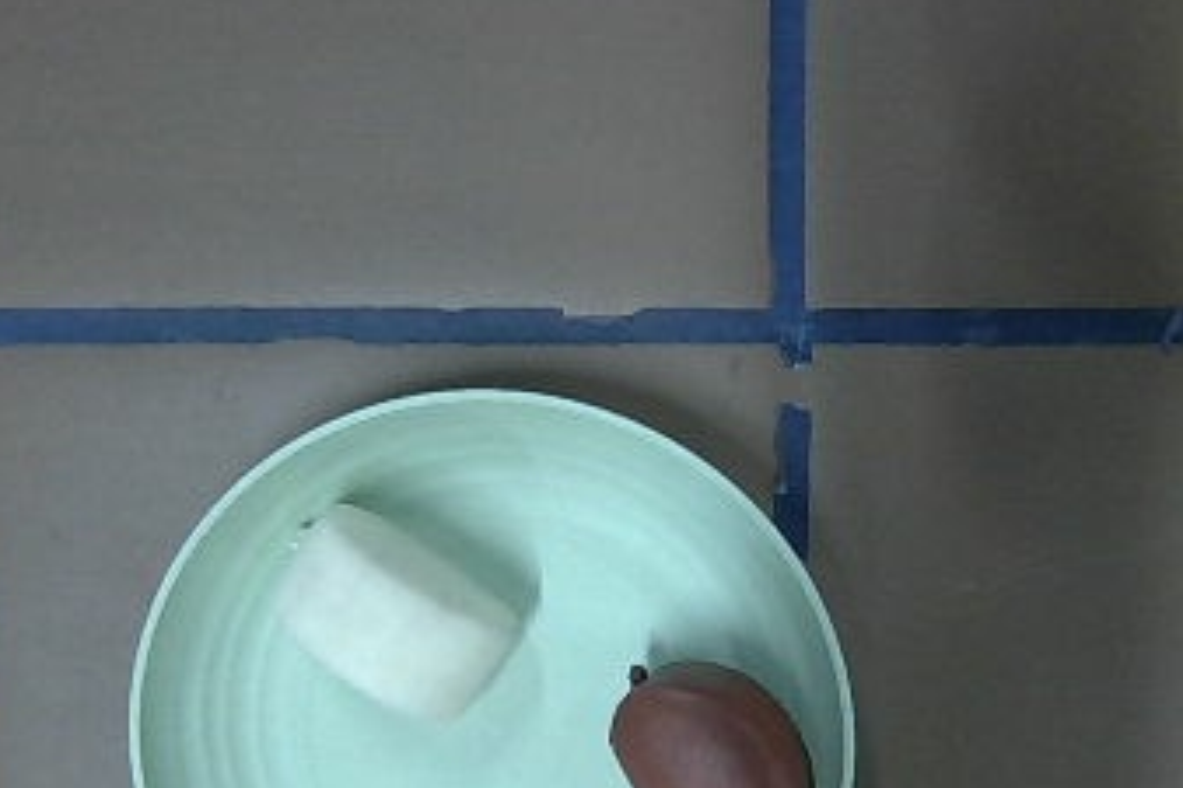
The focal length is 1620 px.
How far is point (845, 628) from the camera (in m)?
0.474
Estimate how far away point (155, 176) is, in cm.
44.6
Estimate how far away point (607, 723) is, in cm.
47.4
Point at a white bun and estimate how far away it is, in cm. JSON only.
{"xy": [414, 614], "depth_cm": 43.1}
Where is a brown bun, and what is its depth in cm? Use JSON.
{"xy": [715, 772], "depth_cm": 43.4}
